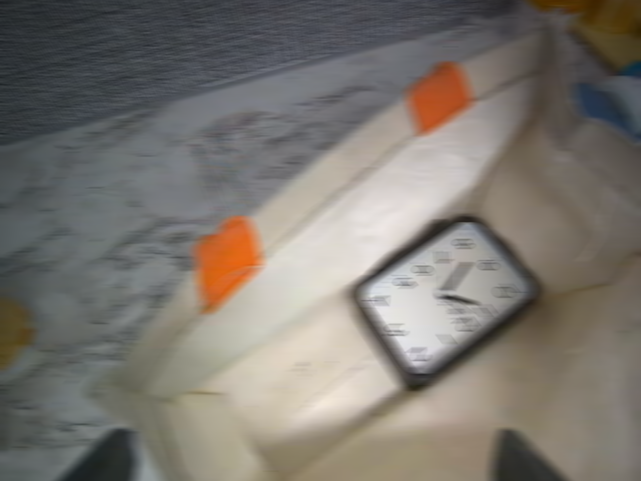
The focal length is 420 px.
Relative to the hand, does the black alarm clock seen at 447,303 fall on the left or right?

right

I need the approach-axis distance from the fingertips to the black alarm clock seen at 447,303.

26.1 cm

